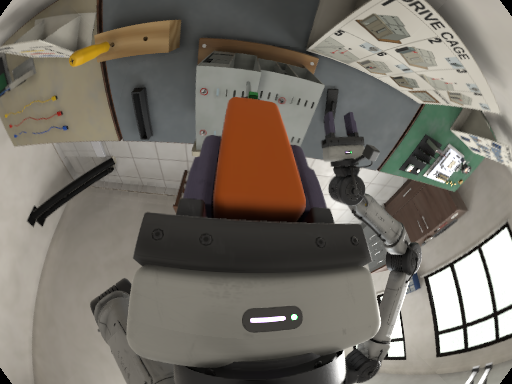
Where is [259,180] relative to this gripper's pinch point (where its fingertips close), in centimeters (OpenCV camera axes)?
(0.5, 1.7, -4.8)

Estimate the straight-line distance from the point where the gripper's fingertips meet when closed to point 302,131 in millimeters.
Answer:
243

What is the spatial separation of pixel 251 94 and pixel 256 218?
114 millimetres

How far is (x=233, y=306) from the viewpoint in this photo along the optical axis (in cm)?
4.8

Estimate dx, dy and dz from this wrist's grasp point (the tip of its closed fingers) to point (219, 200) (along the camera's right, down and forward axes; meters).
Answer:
(-0.011, 0.025, -0.055)

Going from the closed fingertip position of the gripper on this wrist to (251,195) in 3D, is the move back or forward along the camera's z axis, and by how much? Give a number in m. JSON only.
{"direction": "back", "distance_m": 0.053}

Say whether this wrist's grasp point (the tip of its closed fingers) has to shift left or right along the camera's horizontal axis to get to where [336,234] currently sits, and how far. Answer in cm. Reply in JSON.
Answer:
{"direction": "right", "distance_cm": 3.7}

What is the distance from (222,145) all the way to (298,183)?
0.044 metres

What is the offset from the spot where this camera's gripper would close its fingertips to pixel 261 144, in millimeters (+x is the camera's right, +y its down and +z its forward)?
(7, -4, -30)

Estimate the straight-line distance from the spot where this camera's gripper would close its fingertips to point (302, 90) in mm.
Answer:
216

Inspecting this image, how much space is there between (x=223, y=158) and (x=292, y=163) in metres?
0.035

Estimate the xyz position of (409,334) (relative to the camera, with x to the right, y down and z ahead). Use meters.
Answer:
(2.395, 2.223, 1.584)

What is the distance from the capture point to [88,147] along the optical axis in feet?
4.471

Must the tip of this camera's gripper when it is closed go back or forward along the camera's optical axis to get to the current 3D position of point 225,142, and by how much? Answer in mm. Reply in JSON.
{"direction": "back", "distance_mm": 33}

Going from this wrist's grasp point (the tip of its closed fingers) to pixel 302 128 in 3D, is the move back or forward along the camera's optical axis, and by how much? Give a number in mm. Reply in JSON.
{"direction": "forward", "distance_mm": 199}

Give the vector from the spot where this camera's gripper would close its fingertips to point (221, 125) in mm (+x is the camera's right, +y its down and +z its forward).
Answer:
(-56, -93, 175)

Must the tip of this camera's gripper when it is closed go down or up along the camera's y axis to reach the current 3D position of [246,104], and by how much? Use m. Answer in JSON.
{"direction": "up", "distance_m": 0.044}

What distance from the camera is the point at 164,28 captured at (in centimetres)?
22.8

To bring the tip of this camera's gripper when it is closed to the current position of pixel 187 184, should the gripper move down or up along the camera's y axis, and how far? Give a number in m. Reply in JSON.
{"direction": "down", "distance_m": 0.018}

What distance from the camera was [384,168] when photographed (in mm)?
642
